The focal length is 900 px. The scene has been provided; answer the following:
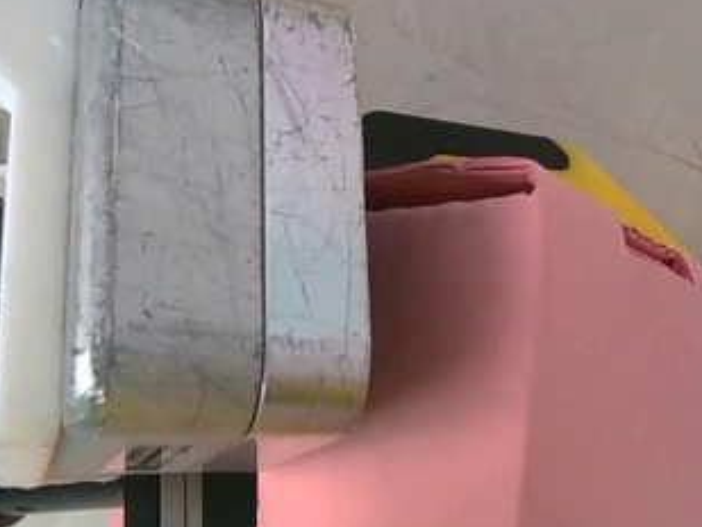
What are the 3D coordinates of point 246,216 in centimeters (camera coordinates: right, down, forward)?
(-0.9, -0.4, 7.7)

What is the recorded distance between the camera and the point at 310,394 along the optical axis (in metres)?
0.077

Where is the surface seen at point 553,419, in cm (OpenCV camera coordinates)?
(2.0, 1.5, 8.6)

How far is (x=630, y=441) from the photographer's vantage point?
0.326 feet

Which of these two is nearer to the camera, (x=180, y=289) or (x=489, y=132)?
(x=180, y=289)

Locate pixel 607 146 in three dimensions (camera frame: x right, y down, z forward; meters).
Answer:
(0.056, -0.026, 0.192)

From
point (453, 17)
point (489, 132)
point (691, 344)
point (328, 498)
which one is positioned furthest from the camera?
point (453, 17)

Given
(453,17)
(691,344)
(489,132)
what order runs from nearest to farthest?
(691,344)
(489,132)
(453,17)

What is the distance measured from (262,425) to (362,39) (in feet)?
0.591

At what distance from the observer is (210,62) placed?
81 mm

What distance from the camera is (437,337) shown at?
3.52 inches

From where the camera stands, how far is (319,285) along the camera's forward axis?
77 millimetres

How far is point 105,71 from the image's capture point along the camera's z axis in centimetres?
7.6

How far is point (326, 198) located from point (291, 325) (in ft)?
0.040

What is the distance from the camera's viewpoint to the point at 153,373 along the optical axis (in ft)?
0.237

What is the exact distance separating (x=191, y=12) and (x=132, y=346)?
3.0 cm

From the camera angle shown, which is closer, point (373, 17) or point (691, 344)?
point (691, 344)

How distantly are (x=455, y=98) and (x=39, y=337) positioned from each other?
0.160 meters

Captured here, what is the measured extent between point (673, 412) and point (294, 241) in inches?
2.39

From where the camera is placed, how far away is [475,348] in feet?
0.284

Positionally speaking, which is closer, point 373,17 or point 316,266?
point 316,266

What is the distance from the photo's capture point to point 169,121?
77mm

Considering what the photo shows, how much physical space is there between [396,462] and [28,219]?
0.041m
